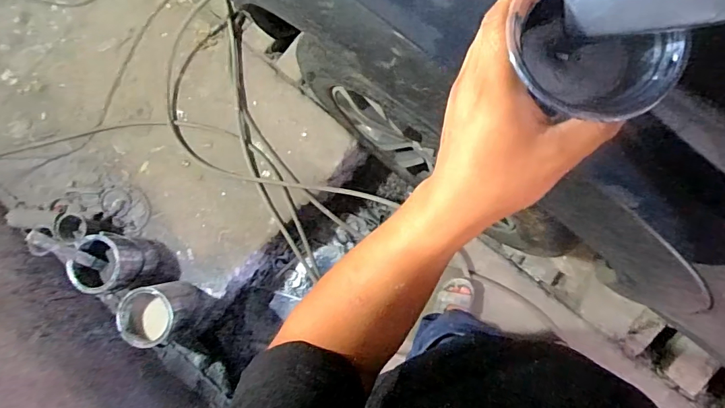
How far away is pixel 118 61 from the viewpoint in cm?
163.4

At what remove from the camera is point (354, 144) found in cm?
147.1

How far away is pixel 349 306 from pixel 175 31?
5.221 ft

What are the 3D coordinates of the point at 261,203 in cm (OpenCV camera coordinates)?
(-34.4, -0.1, 150.0)

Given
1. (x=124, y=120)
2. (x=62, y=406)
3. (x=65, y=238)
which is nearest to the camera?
(x=62, y=406)

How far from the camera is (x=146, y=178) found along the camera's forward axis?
4.986 feet

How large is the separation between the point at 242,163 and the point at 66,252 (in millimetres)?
589

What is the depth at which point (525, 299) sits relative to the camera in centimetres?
137.6

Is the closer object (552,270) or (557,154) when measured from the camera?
(557,154)

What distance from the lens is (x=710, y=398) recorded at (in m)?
1.273

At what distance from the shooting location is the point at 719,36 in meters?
0.262

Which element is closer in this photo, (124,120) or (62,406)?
(62,406)

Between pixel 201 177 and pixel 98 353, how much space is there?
611mm

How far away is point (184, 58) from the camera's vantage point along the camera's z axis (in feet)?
5.224

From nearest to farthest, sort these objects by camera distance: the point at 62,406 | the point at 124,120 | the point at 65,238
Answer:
the point at 62,406 < the point at 65,238 < the point at 124,120

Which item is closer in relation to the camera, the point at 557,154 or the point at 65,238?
the point at 557,154

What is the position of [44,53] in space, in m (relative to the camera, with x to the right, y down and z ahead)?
(-1.186, -0.561, 1.635)

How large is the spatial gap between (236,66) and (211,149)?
0.313 m

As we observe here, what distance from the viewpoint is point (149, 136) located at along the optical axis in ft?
5.051

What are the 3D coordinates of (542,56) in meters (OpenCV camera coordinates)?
(0.107, -0.088, 0.263)

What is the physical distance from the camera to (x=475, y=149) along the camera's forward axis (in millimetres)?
250

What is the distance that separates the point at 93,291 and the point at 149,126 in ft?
1.932

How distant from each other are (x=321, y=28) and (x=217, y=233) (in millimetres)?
1108
